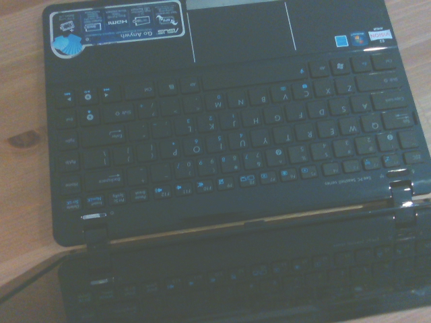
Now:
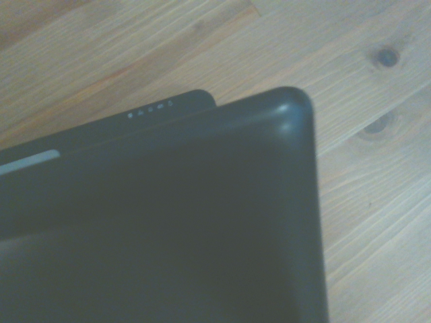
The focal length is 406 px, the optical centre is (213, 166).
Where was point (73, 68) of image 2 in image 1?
out of view
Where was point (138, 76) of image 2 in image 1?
out of view
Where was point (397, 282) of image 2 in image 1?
out of view
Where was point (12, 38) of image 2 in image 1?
out of view
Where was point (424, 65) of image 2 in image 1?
out of view
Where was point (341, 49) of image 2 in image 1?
out of view
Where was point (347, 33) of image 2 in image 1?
out of view
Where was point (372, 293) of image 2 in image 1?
out of view
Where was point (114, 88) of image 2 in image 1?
out of view
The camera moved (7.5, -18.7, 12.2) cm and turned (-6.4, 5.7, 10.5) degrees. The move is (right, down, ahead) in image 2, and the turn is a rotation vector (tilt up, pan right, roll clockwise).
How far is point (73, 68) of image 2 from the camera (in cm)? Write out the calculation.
Match in image 1: out of view, so can't triangulate
Estimated depth: about 23.8 cm
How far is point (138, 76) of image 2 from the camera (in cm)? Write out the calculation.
Match in image 1: out of view, so can't triangulate
Estimated depth: about 24.3 cm
